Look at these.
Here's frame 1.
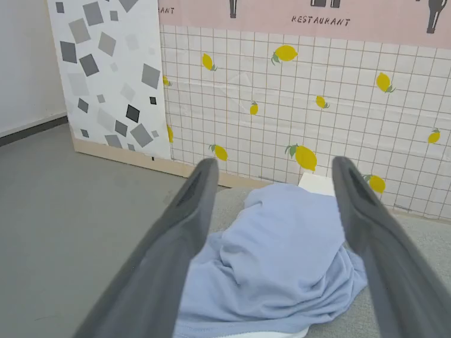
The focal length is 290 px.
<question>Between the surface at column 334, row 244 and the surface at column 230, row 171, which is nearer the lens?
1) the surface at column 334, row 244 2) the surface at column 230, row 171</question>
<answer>1</answer>
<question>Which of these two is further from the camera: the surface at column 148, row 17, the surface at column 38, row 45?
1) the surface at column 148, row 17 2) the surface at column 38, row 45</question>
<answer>2</answer>
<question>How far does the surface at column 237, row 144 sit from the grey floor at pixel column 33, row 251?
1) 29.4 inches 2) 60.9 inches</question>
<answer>1</answer>
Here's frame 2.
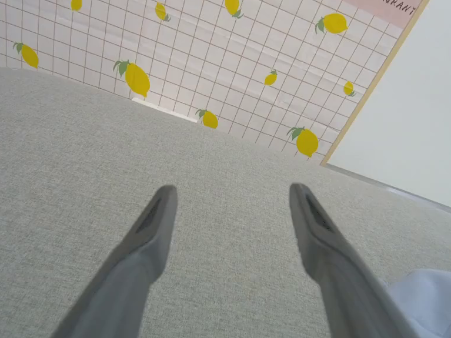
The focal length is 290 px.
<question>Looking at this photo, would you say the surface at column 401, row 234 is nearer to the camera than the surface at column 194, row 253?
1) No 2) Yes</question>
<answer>1</answer>
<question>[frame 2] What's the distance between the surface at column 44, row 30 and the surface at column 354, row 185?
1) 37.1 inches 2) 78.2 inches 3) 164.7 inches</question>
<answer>1</answer>
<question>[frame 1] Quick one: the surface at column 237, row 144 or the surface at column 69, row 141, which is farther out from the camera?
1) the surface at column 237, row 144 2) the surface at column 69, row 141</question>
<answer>2</answer>
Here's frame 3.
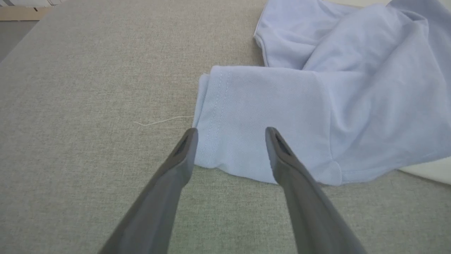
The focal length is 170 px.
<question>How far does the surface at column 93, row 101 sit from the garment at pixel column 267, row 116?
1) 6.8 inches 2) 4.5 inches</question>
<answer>1</answer>
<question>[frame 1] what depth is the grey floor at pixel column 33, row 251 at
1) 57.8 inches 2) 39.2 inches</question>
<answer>2</answer>
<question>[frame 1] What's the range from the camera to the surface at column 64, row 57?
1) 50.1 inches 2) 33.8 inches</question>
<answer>1</answer>
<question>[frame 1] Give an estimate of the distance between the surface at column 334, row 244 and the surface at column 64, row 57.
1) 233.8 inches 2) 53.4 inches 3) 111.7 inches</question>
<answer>2</answer>
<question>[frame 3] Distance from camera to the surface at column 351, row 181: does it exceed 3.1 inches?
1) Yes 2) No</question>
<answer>1</answer>
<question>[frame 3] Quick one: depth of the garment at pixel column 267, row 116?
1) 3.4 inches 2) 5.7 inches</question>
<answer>2</answer>
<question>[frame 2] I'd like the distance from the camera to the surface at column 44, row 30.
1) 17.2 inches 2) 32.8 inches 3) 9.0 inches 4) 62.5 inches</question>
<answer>2</answer>
